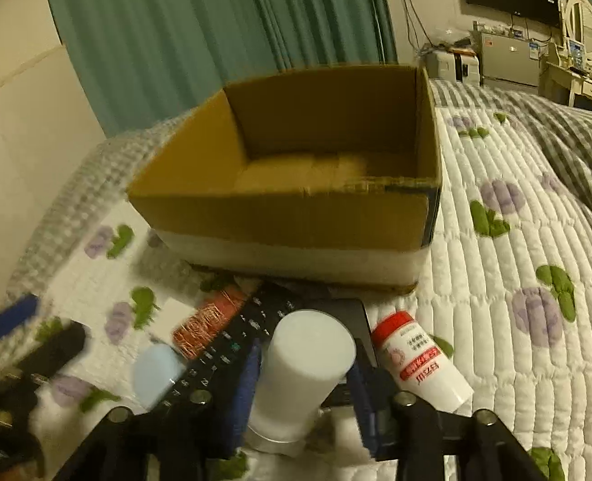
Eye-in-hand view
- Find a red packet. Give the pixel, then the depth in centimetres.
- (210, 319), 19.8 cm
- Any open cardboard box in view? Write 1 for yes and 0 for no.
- 1
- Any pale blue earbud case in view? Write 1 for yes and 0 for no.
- 1
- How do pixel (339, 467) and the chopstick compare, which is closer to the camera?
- I'd need a view that shows the chopstick, and this one doesn't.
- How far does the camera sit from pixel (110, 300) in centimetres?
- 24.7 cm.
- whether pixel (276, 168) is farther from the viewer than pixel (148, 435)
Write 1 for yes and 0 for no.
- 1
